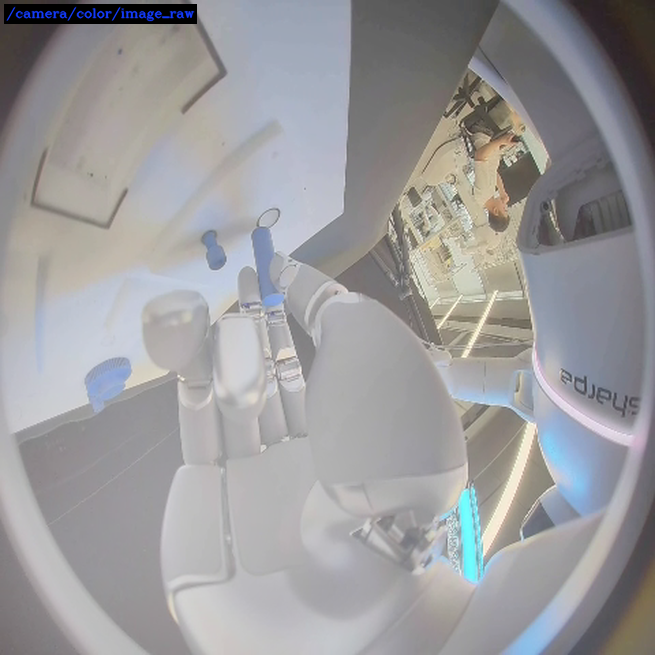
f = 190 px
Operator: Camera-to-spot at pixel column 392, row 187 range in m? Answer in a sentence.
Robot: The spot at pixel column 392, row 187 sits 0.259m from the camera.
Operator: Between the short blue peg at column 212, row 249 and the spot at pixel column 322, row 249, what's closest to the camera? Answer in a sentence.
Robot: Measured from the camera, the closer of the short blue peg at column 212, row 249 and the spot at pixel column 322, row 249 is the short blue peg at column 212, row 249.
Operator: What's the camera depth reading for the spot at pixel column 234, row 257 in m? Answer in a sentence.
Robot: The estimated depth of the spot at pixel column 234, row 257 from the camera is 0.152m.
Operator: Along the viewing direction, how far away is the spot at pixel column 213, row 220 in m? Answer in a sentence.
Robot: The distance between the lens and the spot at pixel column 213, row 220 is 0.102m.
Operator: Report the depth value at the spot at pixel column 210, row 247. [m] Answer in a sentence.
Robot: The distance between the camera and the spot at pixel column 210, row 247 comes out to 0.105m.
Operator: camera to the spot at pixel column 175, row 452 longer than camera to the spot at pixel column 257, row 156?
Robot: yes
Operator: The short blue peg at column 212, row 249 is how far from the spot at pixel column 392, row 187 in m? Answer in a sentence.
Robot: The segment joining the spot at pixel column 392, row 187 and the short blue peg at column 212, row 249 has a length of 0.284m.
